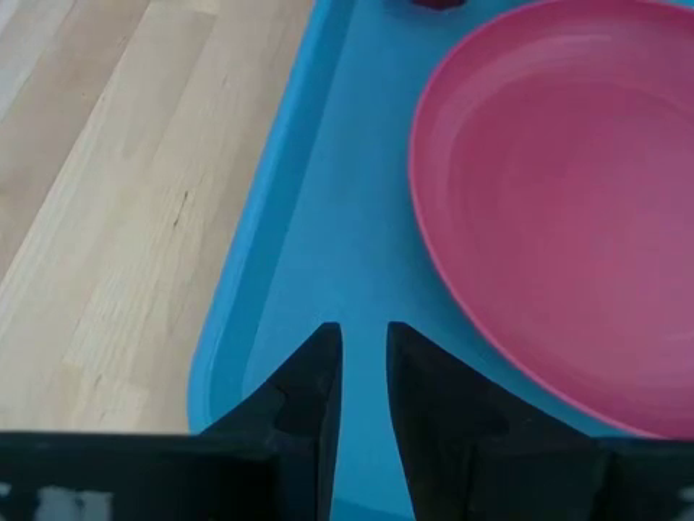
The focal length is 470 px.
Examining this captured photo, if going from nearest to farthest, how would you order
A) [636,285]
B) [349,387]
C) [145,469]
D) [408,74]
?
[145,469] → [349,387] → [636,285] → [408,74]

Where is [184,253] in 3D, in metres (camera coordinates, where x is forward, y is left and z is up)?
(0.248, 0.088, 0.004)

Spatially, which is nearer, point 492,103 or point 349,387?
point 349,387

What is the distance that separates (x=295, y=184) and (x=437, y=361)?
0.646 feet

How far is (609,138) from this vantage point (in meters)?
0.297

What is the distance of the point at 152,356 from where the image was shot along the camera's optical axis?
0.742ft

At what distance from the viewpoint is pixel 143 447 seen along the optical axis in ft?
0.110

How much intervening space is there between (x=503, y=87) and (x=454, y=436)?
269 millimetres

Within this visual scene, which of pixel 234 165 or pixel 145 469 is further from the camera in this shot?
pixel 234 165

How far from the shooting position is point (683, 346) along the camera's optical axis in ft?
0.820

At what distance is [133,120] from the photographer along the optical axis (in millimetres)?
276

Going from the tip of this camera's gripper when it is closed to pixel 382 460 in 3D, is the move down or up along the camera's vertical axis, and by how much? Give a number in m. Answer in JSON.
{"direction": "down", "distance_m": 0.074}

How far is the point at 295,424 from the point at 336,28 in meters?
0.303

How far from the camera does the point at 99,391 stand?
0.218 meters

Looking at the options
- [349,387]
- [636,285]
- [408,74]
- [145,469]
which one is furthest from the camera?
[408,74]

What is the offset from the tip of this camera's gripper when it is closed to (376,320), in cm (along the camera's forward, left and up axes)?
(13.4, -1.2, -1.1)

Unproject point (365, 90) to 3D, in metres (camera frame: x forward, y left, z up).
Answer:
(0.298, -0.011, 0.108)

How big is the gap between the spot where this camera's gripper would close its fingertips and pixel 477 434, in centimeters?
5.2

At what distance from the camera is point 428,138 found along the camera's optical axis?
26.2cm

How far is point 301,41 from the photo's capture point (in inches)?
12.17

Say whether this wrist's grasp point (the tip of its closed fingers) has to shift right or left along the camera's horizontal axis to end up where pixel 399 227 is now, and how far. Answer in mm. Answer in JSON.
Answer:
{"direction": "right", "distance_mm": 26}

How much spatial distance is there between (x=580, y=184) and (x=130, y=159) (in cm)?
26.4

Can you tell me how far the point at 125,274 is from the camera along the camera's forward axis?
0.240 metres

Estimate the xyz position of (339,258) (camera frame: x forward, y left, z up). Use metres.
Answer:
(0.255, 0.005, 0.001)

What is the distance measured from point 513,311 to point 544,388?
0.046 metres

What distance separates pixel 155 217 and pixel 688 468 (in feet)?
0.846

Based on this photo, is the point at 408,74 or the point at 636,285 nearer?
the point at 636,285
